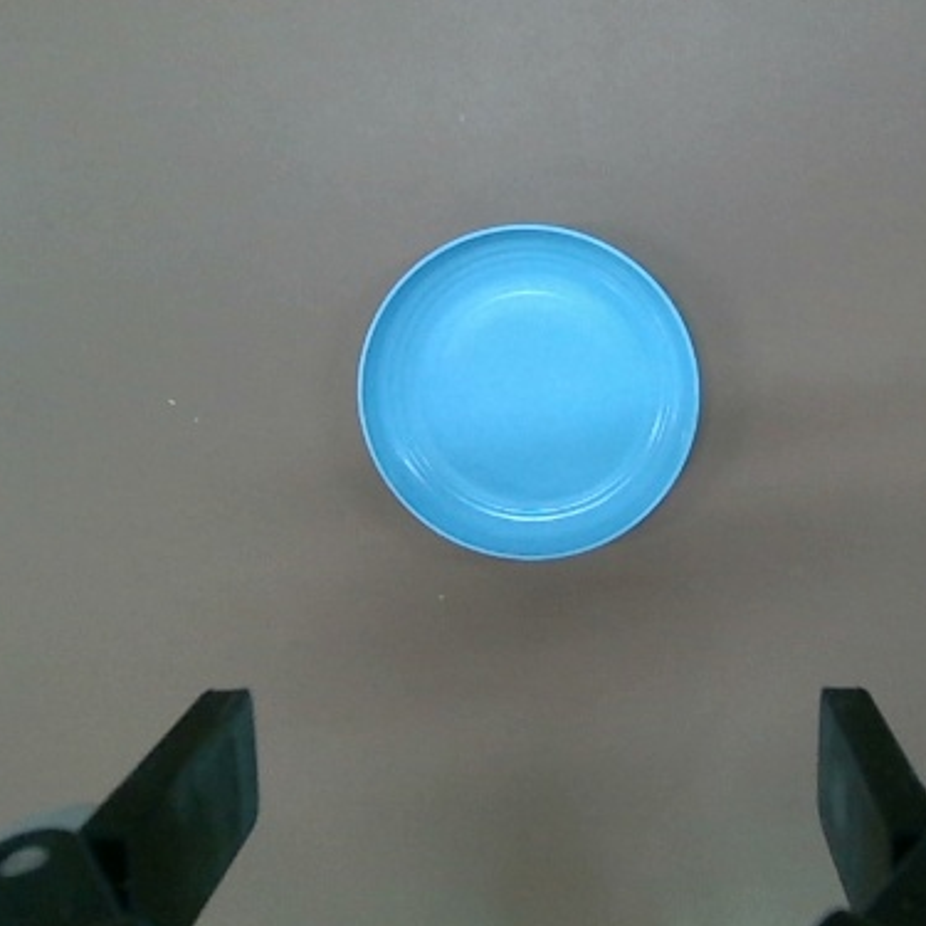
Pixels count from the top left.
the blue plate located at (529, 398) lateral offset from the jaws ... Left by 0.03 m
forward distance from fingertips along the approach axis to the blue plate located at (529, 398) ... 0.41 m
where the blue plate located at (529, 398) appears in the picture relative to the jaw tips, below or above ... Above
